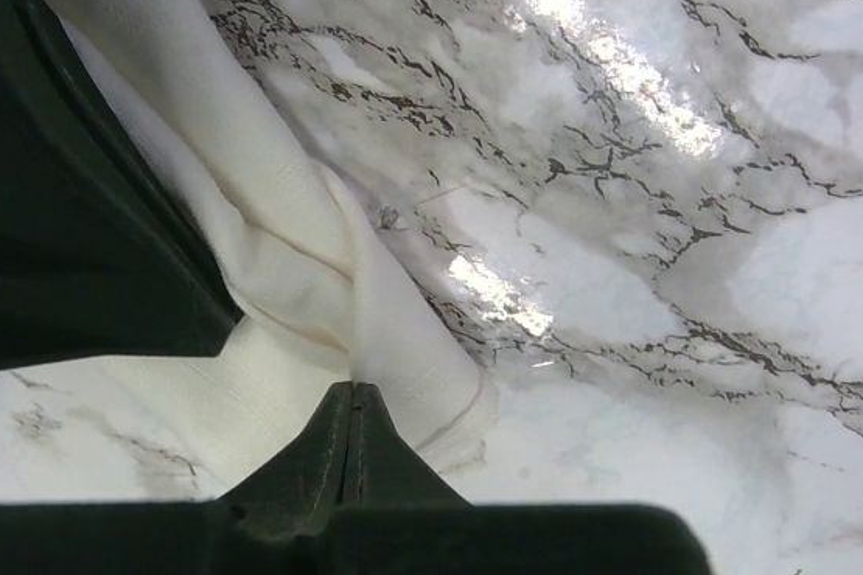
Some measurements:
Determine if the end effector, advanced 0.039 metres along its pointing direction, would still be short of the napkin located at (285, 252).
No.

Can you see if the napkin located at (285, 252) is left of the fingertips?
Yes.

